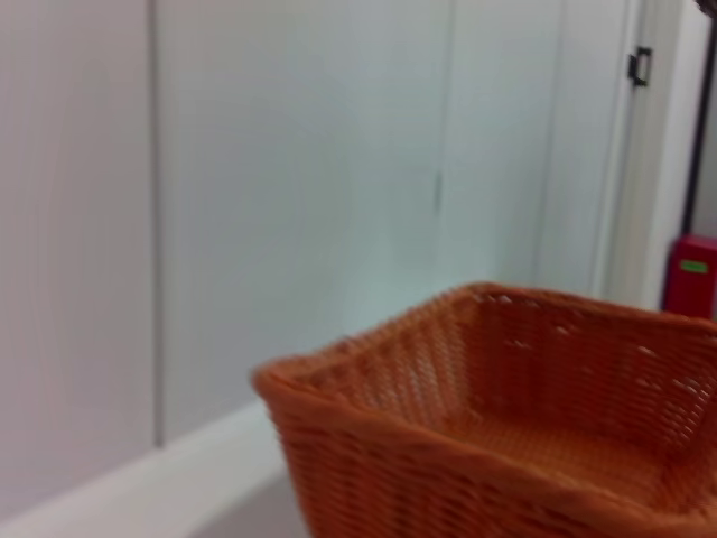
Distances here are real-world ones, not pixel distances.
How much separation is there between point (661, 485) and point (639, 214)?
210.1 centimetres

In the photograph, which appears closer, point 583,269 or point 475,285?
point 475,285

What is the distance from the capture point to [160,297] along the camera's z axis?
41.5 cm

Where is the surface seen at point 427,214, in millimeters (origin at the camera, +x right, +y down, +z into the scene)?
(79, -60, 709)

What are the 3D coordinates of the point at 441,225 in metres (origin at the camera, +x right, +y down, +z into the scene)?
(0.099, -0.050, 0.743)

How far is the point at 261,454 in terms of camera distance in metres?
0.435

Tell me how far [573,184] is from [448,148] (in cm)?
52.0

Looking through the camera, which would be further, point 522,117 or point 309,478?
point 522,117

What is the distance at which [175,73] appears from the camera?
397mm

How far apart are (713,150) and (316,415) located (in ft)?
10.367

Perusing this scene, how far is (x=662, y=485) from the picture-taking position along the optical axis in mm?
411

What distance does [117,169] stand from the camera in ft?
1.228

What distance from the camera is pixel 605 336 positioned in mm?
467

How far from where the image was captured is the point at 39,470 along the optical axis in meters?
0.362

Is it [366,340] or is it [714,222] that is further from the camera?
[714,222]

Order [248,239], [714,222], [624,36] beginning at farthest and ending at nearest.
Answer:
1. [714,222]
2. [624,36]
3. [248,239]

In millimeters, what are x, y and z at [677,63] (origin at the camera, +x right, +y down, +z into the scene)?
(1059, -679, 2240)

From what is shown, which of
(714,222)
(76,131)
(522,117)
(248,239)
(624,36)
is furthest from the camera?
(714,222)

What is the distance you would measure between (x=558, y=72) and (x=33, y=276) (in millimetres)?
861

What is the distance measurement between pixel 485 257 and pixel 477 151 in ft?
0.476

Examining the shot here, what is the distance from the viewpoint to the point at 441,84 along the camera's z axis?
2.266ft

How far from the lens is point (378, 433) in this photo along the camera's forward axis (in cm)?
25.6

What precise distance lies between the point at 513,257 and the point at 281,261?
1.741 feet
